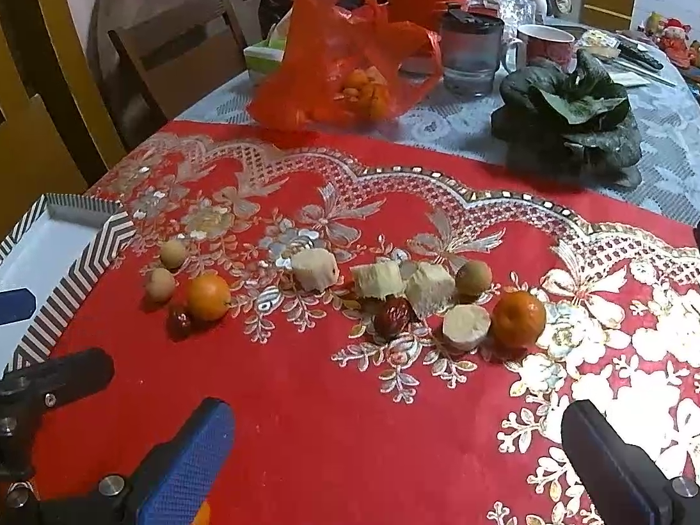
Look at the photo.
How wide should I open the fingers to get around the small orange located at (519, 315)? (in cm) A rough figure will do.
3 centimeters
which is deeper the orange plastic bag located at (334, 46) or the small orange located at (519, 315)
The orange plastic bag.
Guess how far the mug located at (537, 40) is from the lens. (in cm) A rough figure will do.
43 centimeters, roughly.
